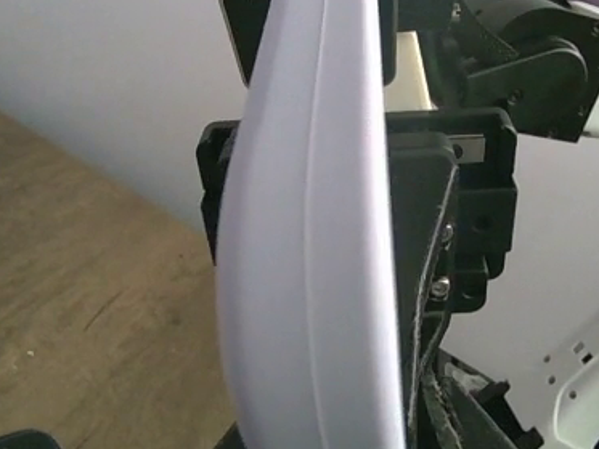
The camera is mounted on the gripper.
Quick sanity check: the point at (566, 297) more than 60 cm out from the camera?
yes

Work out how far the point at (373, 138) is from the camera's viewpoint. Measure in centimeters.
6.3 cm

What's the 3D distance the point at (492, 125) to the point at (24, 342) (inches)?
16.3 in

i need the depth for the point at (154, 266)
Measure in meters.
0.651 m

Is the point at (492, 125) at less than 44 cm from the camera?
yes

